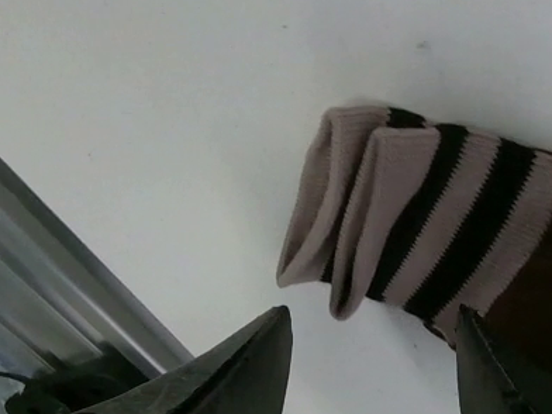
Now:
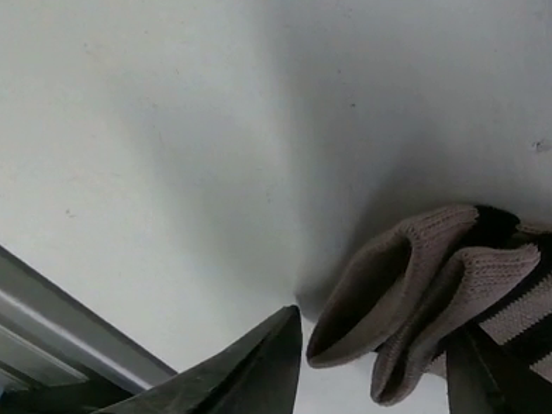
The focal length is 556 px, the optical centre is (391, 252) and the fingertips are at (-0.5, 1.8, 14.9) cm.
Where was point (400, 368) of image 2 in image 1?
[349, 274]
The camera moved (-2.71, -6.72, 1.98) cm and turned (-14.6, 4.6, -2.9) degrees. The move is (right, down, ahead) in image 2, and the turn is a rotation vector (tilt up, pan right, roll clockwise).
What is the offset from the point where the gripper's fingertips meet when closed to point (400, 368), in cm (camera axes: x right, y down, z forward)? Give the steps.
Match in image 1: (349, 274)
Lens distortion: small
With the camera's turn undone = (349, 274) rotated by (14.6, -4.6, 2.9) degrees = (305, 127)
Shift in y = 127 - 368 = -241 px
Pixels from centre = 127 - 252 = -125 px
Depth = (focal length * move down - pixels from centre * move ahead) / shift = (556 * (-6.72) - (-125) * 1.98) / (-241) = (-3736.32 - (-247.5)) / (-241) = -3488.82 / (-241) = 14.5 cm
Right of the camera = (x - centre x) * depth / focal length = (400 - 391) * 14.5 / 556 = 0.2 cm
Down from the camera = (y - centre y) * depth / focal length = (368 - 252) * 14.5 / 556 = 3.0 cm
Offset = (right, down, depth) - fingertips = (0.2, 3.0, 14.5) - (-0.5, 1.8, 14.9) = (0.7, 1.2, -0.4) cm
Between the fingers? yes
